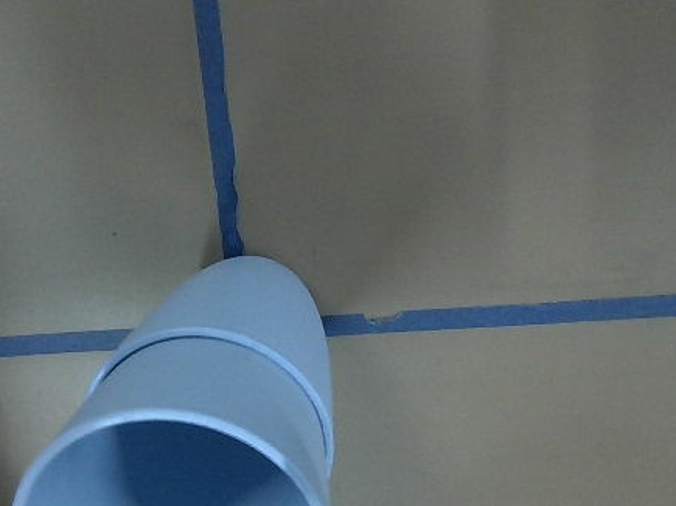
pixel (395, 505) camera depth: 33.7 centimetres
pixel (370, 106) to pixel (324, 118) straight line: 1.9 centimetres
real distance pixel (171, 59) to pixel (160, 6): 2.0 centimetres
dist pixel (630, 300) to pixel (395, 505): 14.1 centimetres
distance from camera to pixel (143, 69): 28.6 centimetres
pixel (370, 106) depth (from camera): 28.8 centimetres
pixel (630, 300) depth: 30.7 centimetres
